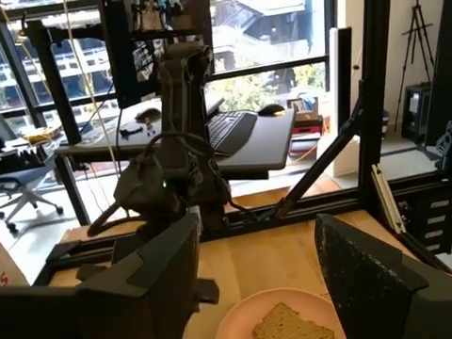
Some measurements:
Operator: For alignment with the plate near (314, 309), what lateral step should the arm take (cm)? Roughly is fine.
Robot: right by 12 cm
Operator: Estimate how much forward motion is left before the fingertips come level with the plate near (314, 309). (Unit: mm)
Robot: about 264 mm
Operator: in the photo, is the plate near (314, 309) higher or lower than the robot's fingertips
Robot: lower
